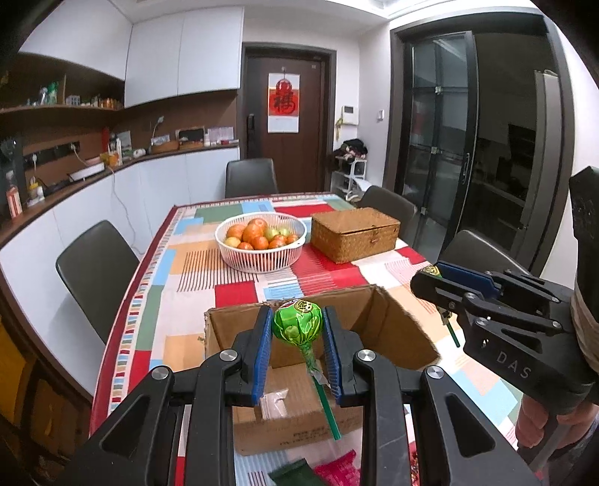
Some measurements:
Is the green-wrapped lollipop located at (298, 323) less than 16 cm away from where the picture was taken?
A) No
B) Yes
B

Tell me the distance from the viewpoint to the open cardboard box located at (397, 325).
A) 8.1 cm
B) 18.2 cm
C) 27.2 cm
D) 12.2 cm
C

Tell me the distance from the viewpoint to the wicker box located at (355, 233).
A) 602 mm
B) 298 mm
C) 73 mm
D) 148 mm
A

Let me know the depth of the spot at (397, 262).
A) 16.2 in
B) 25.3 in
B

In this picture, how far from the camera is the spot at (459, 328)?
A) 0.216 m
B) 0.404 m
B

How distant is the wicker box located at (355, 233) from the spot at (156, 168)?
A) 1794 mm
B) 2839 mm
A

